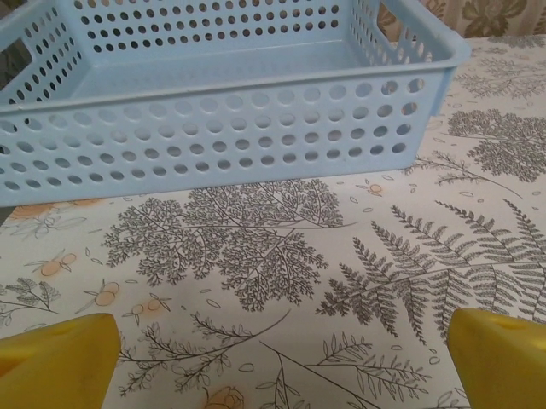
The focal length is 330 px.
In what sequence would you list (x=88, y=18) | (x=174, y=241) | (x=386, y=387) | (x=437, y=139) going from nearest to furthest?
1. (x=386, y=387)
2. (x=174, y=241)
3. (x=437, y=139)
4. (x=88, y=18)

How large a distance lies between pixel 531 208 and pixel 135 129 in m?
0.251

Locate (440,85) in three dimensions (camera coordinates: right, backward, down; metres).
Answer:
(0.096, -0.192, -0.070)

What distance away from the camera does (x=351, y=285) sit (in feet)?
0.594

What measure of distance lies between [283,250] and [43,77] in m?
0.302

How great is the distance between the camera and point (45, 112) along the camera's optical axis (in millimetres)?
187

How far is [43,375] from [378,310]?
0.145 metres

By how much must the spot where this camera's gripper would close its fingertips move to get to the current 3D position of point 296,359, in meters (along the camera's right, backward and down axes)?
(0.008, -0.064, 0.039)

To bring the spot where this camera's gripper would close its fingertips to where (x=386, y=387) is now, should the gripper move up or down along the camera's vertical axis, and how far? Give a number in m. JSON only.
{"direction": "down", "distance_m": 0.047}

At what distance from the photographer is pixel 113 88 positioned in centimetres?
35.9

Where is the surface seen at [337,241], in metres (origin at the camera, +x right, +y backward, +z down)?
(0.037, -0.202, 0.022)

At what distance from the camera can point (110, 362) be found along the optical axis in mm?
91

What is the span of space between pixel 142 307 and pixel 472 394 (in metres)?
0.158

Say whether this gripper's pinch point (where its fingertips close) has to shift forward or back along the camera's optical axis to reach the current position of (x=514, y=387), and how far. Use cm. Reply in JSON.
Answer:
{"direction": "back", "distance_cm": 2.5}

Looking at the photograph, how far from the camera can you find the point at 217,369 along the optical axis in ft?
0.515

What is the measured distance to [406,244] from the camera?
196 millimetres

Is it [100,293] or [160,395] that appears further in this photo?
[100,293]

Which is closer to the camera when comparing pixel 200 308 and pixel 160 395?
pixel 160 395

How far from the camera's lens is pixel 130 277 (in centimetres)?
19.6

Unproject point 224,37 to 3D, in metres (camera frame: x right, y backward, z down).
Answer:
(-0.059, -0.382, -0.195)

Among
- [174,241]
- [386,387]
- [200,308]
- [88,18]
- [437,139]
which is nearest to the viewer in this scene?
[386,387]

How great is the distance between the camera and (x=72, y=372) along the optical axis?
75 millimetres

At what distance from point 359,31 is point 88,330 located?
14.65 inches

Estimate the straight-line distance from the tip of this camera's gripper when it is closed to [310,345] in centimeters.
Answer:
7.7

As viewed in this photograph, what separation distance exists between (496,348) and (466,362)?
0.047 ft

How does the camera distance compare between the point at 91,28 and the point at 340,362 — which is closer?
the point at 340,362

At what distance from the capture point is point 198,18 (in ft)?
1.210
